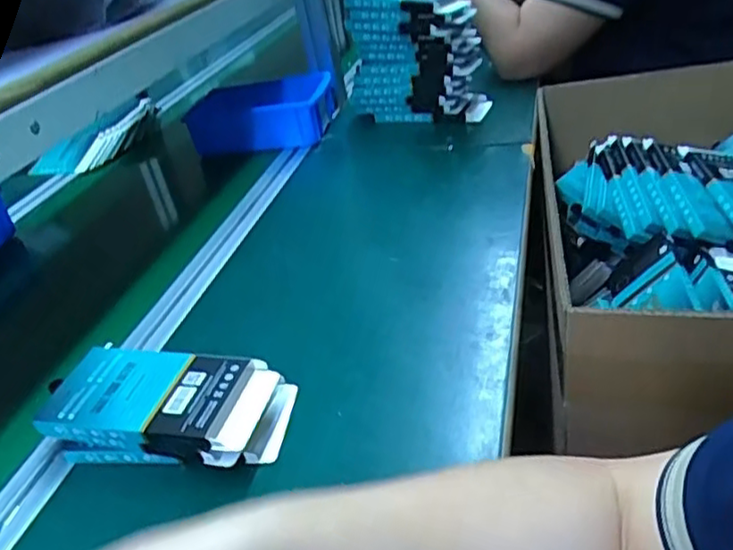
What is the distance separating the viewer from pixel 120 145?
40.02 inches

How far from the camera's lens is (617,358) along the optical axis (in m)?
0.49

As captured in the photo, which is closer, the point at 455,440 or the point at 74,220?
the point at 455,440

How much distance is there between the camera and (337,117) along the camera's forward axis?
3.222 ft

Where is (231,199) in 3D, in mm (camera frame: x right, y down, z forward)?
(-209, -117, 1018)

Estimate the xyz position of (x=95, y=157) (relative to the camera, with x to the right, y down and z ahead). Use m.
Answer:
(-0.400, -0.174, 0.970)

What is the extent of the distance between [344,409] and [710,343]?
26.1 cm

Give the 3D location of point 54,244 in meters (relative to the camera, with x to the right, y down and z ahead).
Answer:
(-0.581, -0.057, 1.223)

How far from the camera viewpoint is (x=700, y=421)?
1.635 feet

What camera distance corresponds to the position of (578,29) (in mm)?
1094

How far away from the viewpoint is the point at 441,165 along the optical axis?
823 millimetres

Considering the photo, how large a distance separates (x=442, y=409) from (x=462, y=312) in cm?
11.2

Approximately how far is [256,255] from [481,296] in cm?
31.5

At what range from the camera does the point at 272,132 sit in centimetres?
90.4

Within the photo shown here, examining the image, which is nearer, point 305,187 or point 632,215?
point 632,215

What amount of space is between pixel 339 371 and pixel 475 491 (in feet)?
0.71

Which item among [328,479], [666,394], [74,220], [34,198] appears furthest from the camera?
[74,220]

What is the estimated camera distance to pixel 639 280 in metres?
0.63

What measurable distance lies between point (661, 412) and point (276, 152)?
0.62 metres

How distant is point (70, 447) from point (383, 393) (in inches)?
8.99

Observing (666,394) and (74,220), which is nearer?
(666,394)

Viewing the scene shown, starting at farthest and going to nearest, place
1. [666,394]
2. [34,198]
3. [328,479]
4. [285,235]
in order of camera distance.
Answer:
[34,198]
[285,235]
[666,394]
[328,479]

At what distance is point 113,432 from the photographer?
0.43 m
